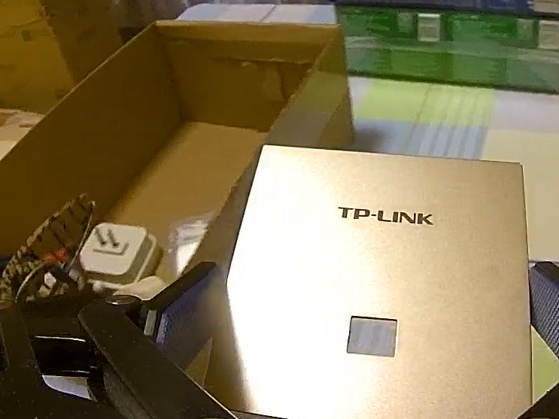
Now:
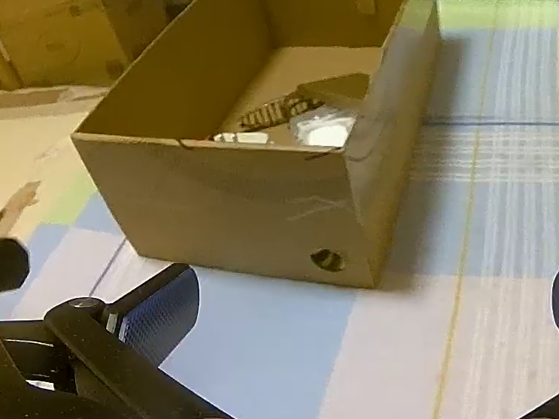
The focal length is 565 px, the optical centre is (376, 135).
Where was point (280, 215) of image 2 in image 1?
hidden
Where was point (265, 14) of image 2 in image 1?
[172, 87]
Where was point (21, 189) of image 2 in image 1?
out of view
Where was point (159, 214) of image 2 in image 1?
hidden
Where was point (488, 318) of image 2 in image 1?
out of view
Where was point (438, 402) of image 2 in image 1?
out of view
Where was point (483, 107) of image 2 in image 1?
hidden
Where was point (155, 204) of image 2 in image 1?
hidden
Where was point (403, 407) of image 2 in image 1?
out of view
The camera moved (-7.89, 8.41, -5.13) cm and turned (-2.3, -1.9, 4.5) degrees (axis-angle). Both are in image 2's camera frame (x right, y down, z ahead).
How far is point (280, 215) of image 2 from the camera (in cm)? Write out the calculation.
Same point in image 1: hidden, so can't triangulate
Depth ≈ 35.4 cm
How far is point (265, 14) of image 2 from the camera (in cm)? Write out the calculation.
Same point in image 1: (172, 87)
Lens distortion: too large to triangulate
Depth ≈ 65.4 cm
